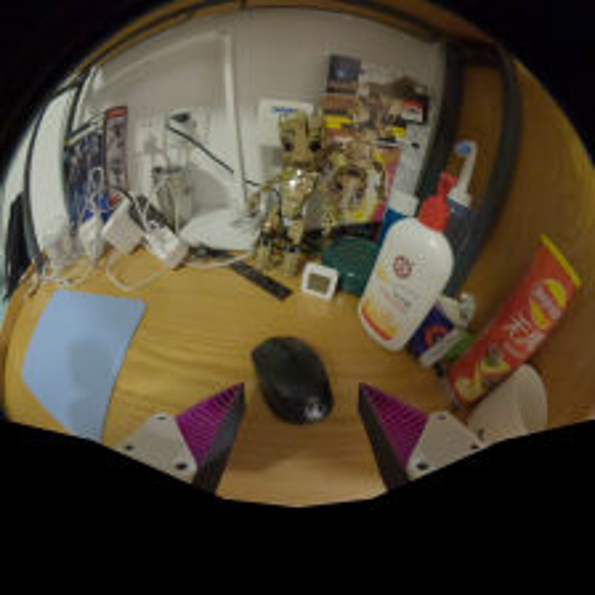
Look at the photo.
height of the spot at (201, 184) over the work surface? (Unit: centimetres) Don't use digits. eight centimetres
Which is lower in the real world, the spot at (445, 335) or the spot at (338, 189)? the spot at (445, 335)
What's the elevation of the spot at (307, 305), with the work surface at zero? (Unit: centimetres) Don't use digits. zero centimetres
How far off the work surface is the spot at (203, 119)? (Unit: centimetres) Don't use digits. twenty-two centimetres
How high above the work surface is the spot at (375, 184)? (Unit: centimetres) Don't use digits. thirteen centimetres
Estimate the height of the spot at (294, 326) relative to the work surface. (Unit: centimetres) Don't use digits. zero centimetres
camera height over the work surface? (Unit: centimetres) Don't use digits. twenty-two centimetres
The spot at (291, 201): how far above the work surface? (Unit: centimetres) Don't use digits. ten centimetres
